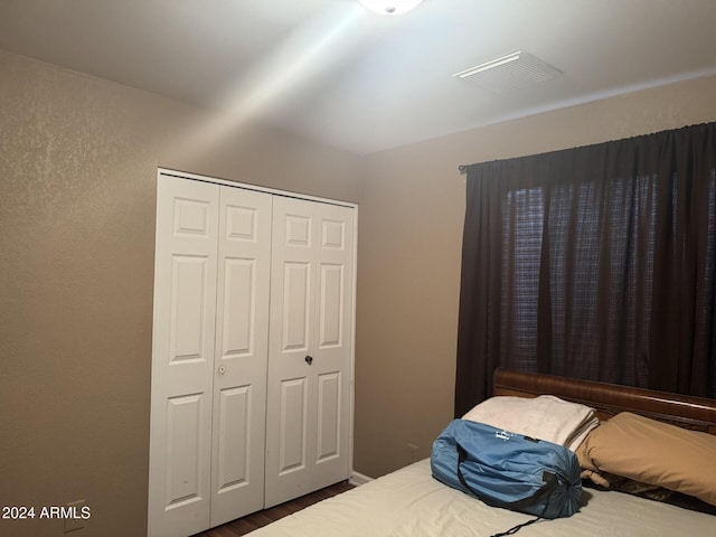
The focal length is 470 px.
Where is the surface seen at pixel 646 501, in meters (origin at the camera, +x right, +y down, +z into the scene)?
(1.13, 0.91, 1.84)

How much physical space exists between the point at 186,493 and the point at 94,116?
212 cm

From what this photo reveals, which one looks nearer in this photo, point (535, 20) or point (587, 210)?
point (535, 20)

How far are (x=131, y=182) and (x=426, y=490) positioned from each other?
2.10 meters

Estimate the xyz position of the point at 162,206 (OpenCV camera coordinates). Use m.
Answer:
(-1.09, -0.35, 2.64)

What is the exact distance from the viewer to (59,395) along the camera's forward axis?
227 centimetres

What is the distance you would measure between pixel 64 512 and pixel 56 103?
197cm

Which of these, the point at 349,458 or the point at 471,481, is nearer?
the point at 471,481

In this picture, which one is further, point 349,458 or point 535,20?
point 349,458

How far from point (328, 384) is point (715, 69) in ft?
9.50

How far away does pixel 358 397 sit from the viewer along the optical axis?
366cm

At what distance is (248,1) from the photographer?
5.52 feet

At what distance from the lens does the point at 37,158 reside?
2.22 meters

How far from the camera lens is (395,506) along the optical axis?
177 cm

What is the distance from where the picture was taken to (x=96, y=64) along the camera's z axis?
2.23 metres

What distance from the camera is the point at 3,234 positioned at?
83.7 inches

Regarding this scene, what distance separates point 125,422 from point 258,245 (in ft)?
4.14

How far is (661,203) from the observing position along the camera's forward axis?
226cm

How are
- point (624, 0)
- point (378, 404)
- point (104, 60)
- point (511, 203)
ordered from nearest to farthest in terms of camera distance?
point (624, 0) < point (104, 60) < point (511, 203) < point (378, 404)

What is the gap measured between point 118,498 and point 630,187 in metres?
3.06

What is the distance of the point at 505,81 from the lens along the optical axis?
2.30 meters

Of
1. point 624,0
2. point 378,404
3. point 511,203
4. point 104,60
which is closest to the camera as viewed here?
point 624,0

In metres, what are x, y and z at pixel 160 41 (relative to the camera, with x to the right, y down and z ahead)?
(-0.84, -0.96, 2.00)
